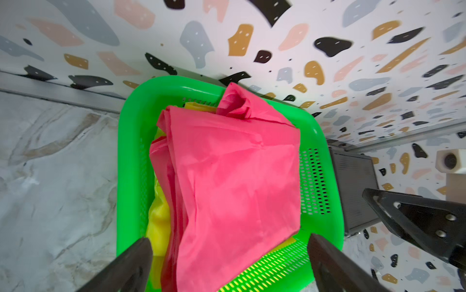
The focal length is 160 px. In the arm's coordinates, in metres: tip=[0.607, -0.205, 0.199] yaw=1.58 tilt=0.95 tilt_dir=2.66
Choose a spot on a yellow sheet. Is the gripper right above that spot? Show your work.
Yellow sheet: pixel (157, 217)
Going straight down, the gripper lands at: (186, 230)
Gap right in the picture ≈ -0.017 m
Gap up in the picture ≈ 0.009 m
Picture right, in the arm's axes = (cos(yaw), sin(yaw)) = (cos(1.58), sin(1.58)) = (-0.009, 1.000)
Picture up, in the arm's axes = (-sin(yaw), cos(yaw)) = (-1.000, -0.009)
Move = gap right · picture right + gap up · picture up = -0.017 · (-0.009, 1.000) + 0.009 · (-1.000, -0.009) = (-0.009, -0.017) m
Goal = tip + move = (0.607, -0.205) + (-0.009, -0.017) = (0.598, -0.222) m
Distance to move = √((-0.009)² + (-0.017)²) = 0.019 m
Lined up (within 0.02 m)? 0.019 < 0.02, so yes
